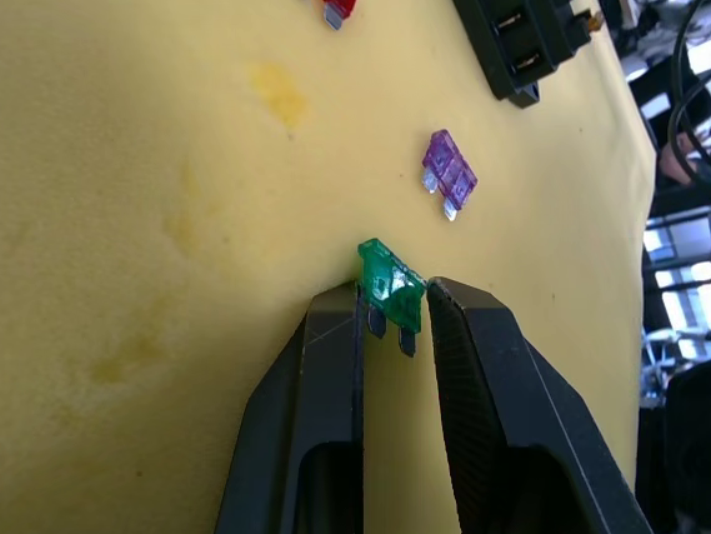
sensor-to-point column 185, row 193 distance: 0.077 m
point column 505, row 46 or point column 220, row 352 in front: Point column 220, row 352
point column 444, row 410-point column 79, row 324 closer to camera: Point column 79, row 324
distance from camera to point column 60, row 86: 0.066 m
